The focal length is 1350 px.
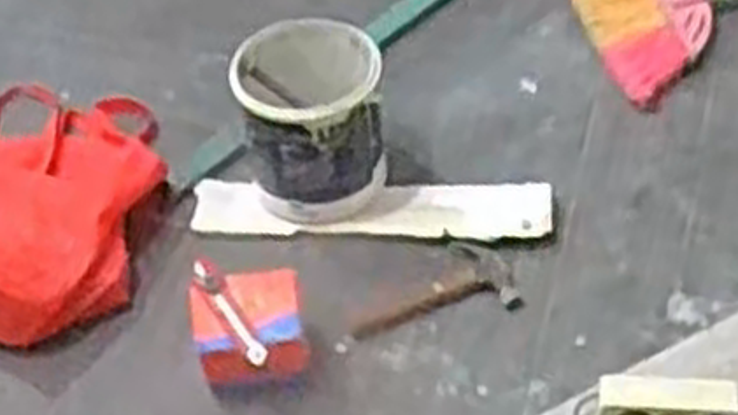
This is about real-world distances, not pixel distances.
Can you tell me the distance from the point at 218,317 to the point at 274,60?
351mm

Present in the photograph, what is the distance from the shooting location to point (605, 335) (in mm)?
1633

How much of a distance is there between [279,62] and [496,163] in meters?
0.340

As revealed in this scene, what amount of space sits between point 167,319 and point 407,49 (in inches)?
21.69

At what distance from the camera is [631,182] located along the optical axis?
5.843 feet

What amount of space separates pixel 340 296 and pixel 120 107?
1.453 ft

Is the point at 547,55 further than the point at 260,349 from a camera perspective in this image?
Yes

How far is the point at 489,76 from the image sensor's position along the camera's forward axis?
191.3 centimetres

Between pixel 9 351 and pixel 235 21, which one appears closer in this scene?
pixel 9 351

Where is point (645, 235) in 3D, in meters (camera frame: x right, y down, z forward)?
(0.353, 0.036, 1.725)

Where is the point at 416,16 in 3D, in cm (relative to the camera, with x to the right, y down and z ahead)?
(6.8, -27.6, 196.4)

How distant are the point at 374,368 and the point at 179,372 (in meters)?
0.235

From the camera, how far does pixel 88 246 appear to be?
1614 millimetres

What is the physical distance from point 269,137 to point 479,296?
1.118ft

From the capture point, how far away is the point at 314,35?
1.707m

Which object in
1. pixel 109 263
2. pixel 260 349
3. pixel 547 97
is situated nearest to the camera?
pixel 260 349

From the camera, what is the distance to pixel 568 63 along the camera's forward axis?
1.904 meters

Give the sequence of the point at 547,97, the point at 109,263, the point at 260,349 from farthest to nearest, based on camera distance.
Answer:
the point at 547,97
the point at 109,263
the point at 260,349

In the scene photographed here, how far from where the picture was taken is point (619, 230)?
173.2cm

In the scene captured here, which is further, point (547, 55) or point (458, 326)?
point (547, 55)

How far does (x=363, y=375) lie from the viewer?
160.6cm

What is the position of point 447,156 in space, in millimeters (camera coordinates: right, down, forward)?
(108, -69, 1845)

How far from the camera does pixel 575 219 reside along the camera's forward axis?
5.709ft
